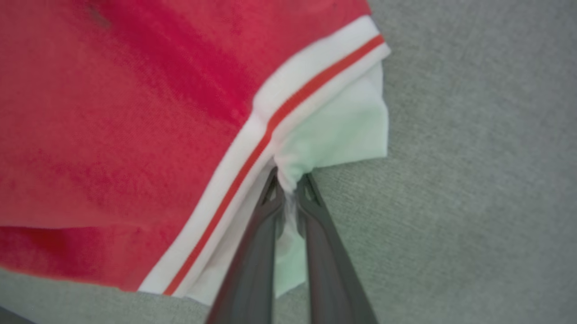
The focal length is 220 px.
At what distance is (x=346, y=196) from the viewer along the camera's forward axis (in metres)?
0.110

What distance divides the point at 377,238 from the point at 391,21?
0.104 meters

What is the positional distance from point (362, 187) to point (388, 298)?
0.071m

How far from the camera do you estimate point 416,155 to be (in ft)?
0.352

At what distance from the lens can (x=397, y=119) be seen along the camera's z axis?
0.334ft

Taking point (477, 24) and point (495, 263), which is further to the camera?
point (495, 263)

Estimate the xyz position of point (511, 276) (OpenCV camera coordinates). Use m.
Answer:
(0.133, 0.069, 0.122)

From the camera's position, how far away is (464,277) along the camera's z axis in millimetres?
122

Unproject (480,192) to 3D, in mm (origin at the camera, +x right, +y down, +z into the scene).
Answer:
(103, 18, 114)

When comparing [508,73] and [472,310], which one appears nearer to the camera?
[508,73]

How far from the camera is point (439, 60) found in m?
0.098

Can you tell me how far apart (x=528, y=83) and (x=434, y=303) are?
0.429 feet

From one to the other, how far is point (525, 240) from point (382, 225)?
91 mm

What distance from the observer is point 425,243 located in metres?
0.118

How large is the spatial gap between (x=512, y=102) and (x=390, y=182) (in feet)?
0.245

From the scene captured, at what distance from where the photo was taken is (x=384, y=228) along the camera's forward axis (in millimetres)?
115

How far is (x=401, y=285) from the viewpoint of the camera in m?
0.122

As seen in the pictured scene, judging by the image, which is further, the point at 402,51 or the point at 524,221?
the point at 524,221

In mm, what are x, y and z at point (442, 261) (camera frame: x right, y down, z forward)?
(88, 57, 120)

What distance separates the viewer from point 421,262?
0.393 feet
